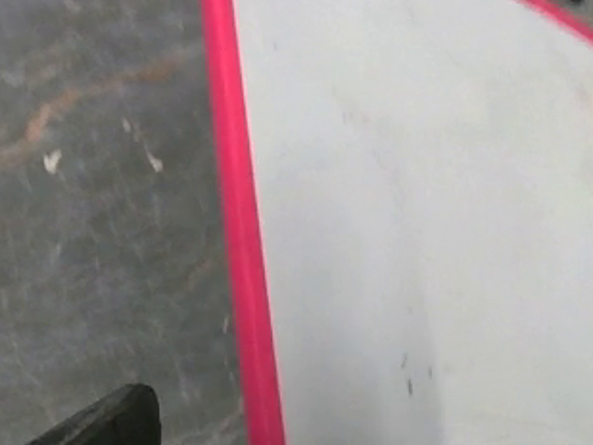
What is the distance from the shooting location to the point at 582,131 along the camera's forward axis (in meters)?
0.304

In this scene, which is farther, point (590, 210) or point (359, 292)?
point (590, 210)

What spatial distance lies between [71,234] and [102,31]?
10.7 cm

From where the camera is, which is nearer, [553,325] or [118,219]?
[553,325]

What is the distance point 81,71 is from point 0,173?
63mm

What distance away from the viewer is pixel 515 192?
258mm

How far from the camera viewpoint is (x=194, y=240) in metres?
0.393

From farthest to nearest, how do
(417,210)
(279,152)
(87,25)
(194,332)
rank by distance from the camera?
(87,25) → (194,332) → (417,210) → (279,152)

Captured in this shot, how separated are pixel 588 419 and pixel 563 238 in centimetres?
6.0

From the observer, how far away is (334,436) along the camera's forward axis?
0.187 metres

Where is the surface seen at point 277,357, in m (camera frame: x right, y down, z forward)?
(-0.004, 0.029, 0.180)

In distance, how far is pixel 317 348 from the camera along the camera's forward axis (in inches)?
7.43

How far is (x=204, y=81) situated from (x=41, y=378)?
0.528 ft

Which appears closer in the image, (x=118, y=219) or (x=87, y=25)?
(x=118, y=219)

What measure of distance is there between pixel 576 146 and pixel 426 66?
0.278 ft

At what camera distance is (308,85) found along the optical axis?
20.7 cm

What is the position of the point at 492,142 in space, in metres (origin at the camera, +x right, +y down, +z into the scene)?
(0.061, -0.025, 0.257)

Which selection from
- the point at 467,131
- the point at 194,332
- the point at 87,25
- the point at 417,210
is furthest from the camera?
the point at 87,25

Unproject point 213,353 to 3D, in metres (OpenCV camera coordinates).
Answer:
(-0.036, 0.059, 0.374)

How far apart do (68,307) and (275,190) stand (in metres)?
0.219

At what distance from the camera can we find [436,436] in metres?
0.210

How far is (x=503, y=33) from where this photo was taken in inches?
11.03

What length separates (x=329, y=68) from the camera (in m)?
0.214
